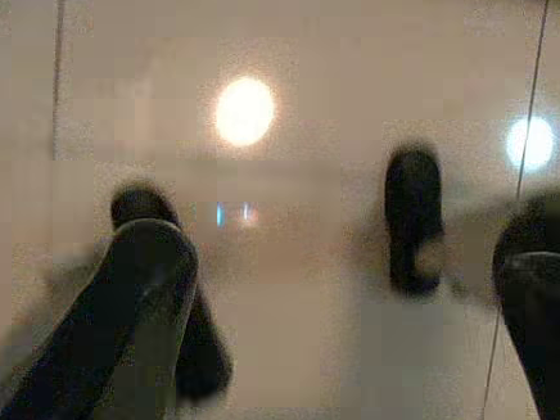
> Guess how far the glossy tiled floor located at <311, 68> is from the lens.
59.0cm.
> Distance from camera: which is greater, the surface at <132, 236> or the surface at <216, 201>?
The surface at <216, 201>.
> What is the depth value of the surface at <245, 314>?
61.4cm.
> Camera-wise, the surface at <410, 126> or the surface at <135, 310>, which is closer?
The surface at <135, 310>.
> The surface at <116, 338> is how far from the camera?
7.0cm.
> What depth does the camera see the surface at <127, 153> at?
58.0cm.
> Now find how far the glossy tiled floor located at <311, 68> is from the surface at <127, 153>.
22.3cm.
